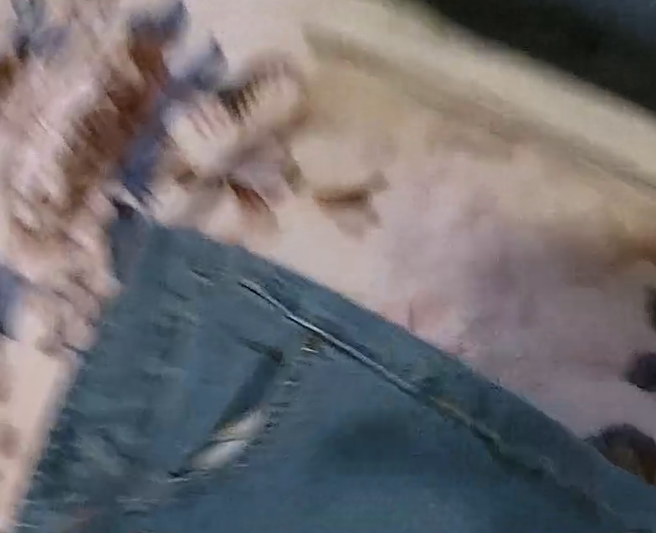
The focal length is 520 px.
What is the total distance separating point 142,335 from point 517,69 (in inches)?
8.28

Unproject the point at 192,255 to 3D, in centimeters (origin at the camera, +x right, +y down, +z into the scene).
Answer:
(-6.5, -0.7, 23.7)

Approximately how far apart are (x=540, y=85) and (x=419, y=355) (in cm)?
12.9

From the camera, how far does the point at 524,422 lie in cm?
17.9

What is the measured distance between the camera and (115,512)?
21.0cm

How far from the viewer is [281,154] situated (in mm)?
240

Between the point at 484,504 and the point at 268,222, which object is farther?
the point at 268,222

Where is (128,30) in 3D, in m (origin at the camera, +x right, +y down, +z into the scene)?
(-0.130, -0.159, 0.290)

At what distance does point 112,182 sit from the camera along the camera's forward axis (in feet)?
0.865

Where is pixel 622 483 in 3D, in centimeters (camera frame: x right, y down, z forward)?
(11.8, 8.2, 16.4)

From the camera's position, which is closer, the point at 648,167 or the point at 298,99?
the point at 648,167

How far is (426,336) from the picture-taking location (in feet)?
0.667

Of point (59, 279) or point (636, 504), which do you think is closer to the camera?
point (636, 504)

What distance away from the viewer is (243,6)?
0.267 m

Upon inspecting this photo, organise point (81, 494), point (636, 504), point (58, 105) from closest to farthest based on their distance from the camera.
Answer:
point (636, 504), point (81, 494), point (58, 105)

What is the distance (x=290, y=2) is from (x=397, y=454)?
23.9 cm

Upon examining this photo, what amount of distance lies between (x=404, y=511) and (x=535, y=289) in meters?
0.106

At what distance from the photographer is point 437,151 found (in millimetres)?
221

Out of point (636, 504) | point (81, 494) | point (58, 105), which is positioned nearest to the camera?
point (636, 504)

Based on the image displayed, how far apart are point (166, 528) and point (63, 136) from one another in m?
0.237

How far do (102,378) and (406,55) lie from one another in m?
0.211

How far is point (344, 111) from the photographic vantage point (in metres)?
0.237

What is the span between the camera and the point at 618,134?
0.615 feet
